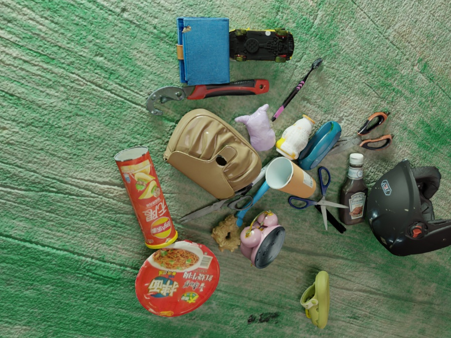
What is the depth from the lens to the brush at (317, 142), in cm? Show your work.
Edges: (338, 123), (300, 167)
Real span across the line of sight ≈ 14.2 cm
Span in the image = √((338 - 300)² + (167 - 123)²) = 58 px
Focal length ≈ 450 px
Depth = focal length × real span / span in the image = 450 × 14.2 / 58 = 110.2 cm
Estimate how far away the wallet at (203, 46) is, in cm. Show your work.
Edges: (203, 17), (203, 84)
Real span across the line of sight ≈ 13.7 cm
Span in the image = 84 - 17 = 67 px
Depth = focal length × real span / span in the image = 450 × 13.7 / 67 = 92.0 cm
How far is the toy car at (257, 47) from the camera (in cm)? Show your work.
Edges: (229, 45), (294, 45)
Real span across the line of sight ≈ 13.9 cm
Span in the image = 294 - 229 = 65 px
Depth = focal length × real span / span in the image = 450 × 13.9 / 65 = 96.2 cm
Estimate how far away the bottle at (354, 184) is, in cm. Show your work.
Edges: (359, 153), (348, 225)
Real span across the line of sight ≈ 19.8 cm
Span in the image = √((359 - 348)² + (225 - 153)²) = 73 px
Depth = focal length × real span / span in the image = 450 × 19.8 / 73 = 122.1 cm
